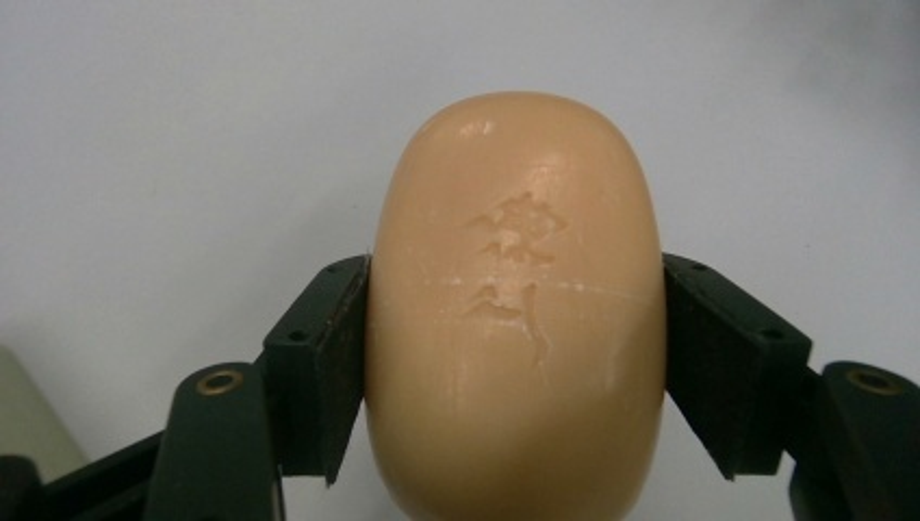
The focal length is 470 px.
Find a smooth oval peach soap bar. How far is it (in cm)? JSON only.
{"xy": [515, 311], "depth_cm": 7.4}
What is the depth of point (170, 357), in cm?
15.9
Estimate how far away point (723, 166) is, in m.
0.186
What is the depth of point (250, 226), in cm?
17.7
